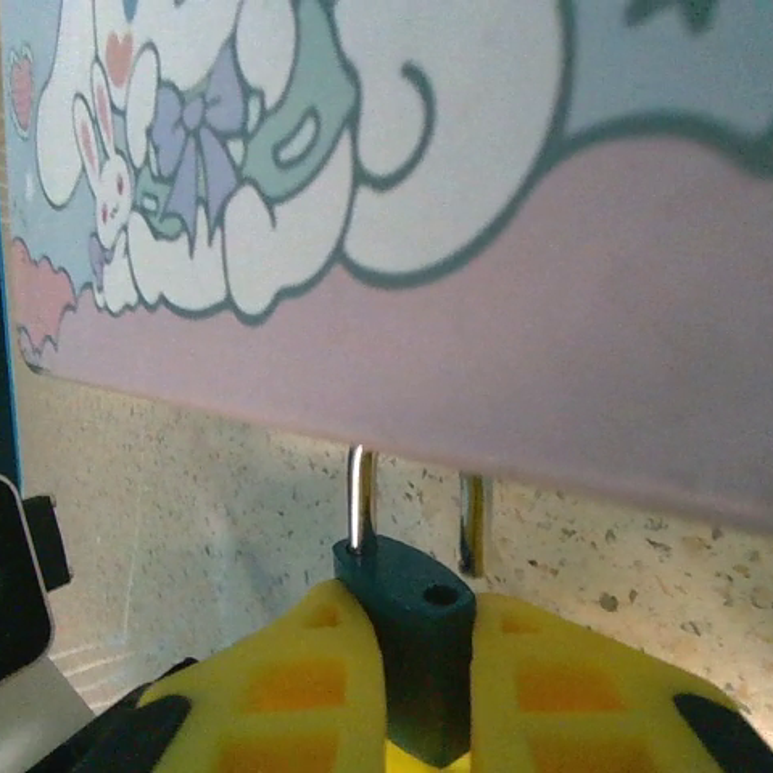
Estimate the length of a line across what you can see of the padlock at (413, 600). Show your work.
Actual size ≈ 1.4 cm
Edge pixels: (367, 616), (465, 584)
Size in the image = √((465 − 367)² + (616 − 584)²) = 103 px
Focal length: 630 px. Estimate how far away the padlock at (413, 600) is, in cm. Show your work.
Depth = focal length × actual size / size in the image = 630 × 1.4 / 103 = 8.6 cm
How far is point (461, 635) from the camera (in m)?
0.08
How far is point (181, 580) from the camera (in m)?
0.27
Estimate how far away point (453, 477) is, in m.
0.14
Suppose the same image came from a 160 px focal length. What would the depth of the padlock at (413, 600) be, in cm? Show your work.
Depth = focal length × actual size / size in the image = 160 × 1.4 / 103 = 2.2 cm
